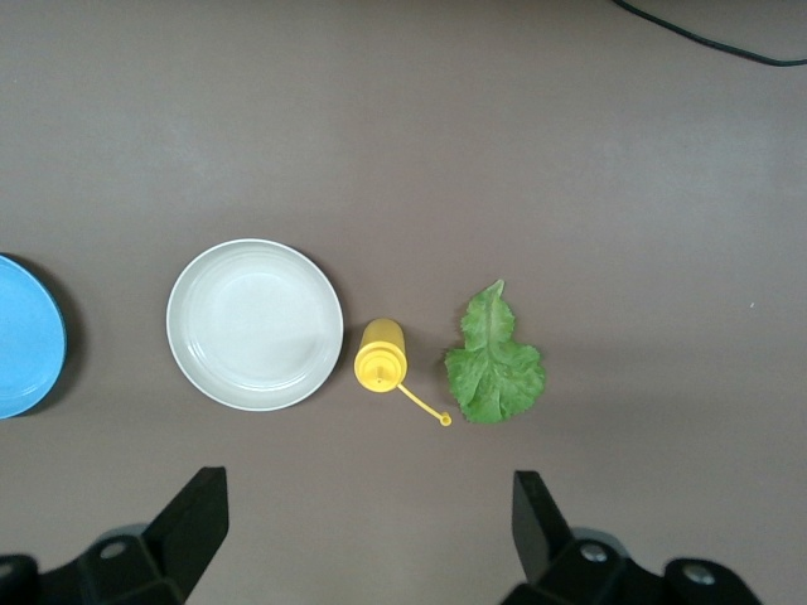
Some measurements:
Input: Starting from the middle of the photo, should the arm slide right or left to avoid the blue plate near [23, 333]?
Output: Right
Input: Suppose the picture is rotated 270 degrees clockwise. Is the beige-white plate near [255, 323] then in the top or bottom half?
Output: Bottom
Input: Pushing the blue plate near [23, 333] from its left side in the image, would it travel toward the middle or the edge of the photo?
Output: The middle
